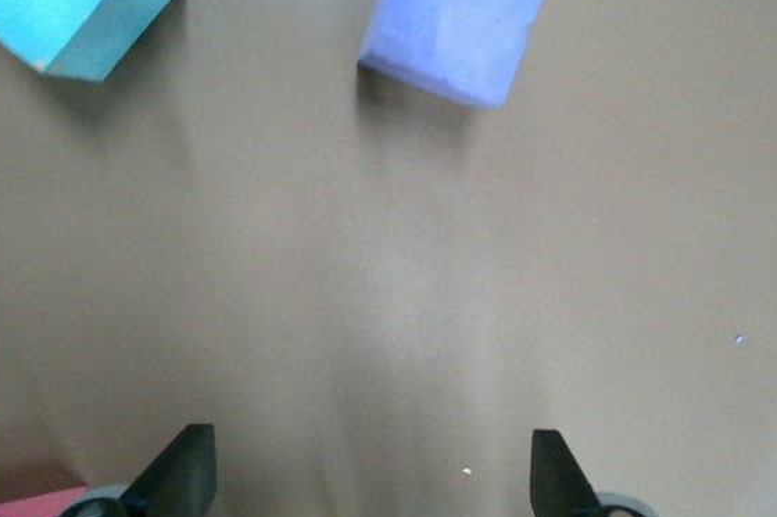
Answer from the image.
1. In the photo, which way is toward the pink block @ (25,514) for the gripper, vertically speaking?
Down.
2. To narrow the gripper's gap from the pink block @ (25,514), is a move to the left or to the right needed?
Left.
